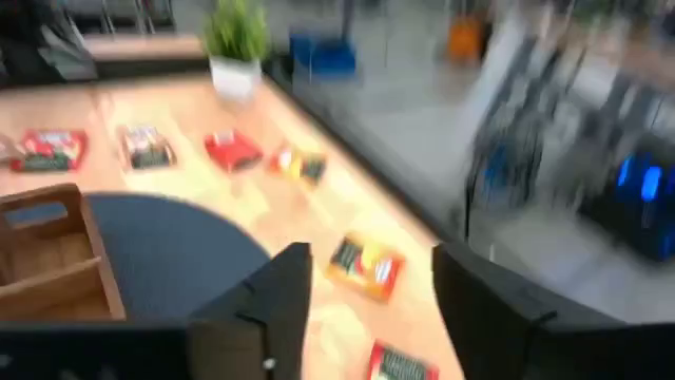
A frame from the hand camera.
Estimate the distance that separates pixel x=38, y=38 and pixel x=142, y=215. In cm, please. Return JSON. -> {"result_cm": 34.6}
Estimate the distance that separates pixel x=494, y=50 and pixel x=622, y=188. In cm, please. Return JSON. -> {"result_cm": 256.6}
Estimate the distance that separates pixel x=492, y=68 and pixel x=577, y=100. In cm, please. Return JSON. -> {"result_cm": 157.3}
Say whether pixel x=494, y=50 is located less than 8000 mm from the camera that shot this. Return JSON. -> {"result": true}
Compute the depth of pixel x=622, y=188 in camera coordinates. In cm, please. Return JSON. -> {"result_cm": 183.9}
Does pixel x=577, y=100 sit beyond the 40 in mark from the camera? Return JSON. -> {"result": true}
